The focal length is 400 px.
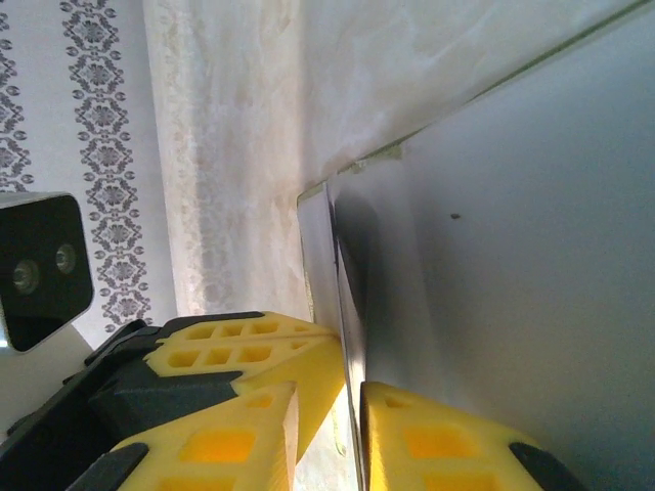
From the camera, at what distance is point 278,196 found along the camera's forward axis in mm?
192

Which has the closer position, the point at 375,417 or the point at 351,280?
the point at 375,417

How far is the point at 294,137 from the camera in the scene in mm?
168

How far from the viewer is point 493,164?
0.272 feet

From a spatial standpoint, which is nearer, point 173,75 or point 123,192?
point 173,75

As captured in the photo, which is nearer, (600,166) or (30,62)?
(600,166)

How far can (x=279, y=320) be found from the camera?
0.152 m

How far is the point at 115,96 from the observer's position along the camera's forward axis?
60.8cm

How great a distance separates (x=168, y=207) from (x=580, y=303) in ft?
1.875

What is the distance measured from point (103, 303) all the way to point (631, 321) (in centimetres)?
69.6

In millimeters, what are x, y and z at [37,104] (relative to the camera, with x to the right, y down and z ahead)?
(-412, -206, 565)

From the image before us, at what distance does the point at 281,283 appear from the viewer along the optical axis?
7.95 inches

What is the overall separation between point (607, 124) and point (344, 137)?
8.2 cm

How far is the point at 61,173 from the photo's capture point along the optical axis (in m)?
0.586

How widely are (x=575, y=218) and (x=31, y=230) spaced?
14.0 cm

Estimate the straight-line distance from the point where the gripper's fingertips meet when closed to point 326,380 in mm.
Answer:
37

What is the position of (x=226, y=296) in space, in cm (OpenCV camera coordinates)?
(-7.9, 3.6, 31.3)

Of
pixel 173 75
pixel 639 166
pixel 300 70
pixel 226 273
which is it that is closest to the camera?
pixel 639 166

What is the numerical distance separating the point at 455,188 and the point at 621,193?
3.4 centimetres

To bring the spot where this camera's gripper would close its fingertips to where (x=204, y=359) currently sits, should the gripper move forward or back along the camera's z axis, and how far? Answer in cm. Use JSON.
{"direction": "forward", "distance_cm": 3.5}

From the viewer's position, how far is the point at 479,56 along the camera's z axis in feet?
0.272

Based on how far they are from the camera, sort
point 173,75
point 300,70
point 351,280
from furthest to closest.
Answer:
point 173,75, point 300,70, point 351,280

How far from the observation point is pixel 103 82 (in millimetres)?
599

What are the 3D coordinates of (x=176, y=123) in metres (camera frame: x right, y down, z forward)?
(-0.160, -0.134, 0.423)

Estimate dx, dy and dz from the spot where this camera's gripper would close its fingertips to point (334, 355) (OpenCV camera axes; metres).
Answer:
(0.001, 0.000, 0.040)

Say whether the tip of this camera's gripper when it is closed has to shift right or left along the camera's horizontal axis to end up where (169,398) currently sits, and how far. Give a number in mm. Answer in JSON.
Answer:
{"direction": "left", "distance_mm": 46}

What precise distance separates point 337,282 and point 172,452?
78mm
